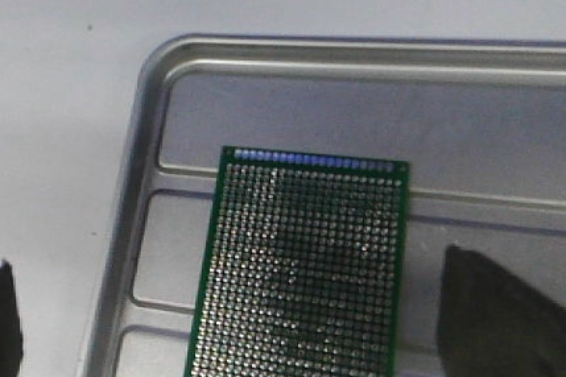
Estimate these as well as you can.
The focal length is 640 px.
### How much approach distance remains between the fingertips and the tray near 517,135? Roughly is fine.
About 0.08 meters, forward only.

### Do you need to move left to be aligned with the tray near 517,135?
No.

